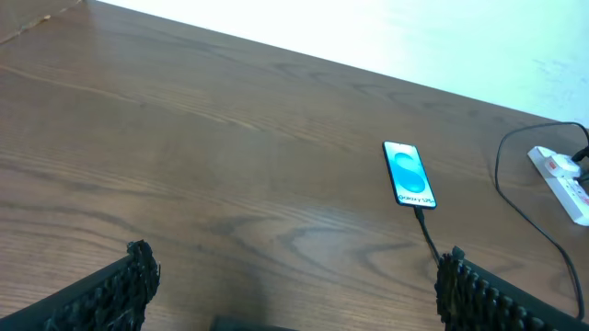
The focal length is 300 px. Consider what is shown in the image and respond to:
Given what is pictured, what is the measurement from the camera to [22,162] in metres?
0.412

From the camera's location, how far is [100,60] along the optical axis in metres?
0.603

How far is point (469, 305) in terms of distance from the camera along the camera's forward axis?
0.081 m

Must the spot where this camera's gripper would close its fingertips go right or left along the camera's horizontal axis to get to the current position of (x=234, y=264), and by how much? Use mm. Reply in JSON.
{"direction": "left", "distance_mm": 79}

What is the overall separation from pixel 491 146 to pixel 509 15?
1.043 ft

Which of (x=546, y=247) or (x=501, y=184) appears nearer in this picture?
(x=546, y=247)

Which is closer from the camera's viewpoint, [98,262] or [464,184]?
[98,262]

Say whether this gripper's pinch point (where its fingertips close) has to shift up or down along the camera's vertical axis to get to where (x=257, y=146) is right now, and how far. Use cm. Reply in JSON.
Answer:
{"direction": "up", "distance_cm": 6.8}

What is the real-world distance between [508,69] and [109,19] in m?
1.034

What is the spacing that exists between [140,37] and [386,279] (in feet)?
2.379

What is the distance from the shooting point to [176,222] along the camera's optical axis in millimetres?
406

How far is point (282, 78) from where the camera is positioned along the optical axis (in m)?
0.705

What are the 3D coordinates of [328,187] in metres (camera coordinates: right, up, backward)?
(0.054, -0.036, -0.511)

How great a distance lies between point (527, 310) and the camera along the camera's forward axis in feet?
0.203

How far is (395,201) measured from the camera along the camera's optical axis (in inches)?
20.56

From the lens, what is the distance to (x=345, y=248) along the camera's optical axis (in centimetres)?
43.8

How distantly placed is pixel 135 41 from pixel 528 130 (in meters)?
1.027

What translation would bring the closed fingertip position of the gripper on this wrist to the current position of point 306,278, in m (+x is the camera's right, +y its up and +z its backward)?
(0.015, -0.115, -0.299)

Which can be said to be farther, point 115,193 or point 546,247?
point 546,247

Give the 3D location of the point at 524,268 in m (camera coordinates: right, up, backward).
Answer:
(0.372, -0.169, -0.483)

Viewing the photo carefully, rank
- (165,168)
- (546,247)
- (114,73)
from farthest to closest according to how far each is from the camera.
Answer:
(114,73) → (546,247) → (165,168)

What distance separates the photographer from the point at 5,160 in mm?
409

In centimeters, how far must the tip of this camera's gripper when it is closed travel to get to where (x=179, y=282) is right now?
31.3

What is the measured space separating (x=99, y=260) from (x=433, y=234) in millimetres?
478

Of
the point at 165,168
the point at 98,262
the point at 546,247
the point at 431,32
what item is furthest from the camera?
the point at 431,32

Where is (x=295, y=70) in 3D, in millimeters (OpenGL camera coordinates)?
(-1, 238, -744)

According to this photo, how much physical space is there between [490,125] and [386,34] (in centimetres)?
36.4
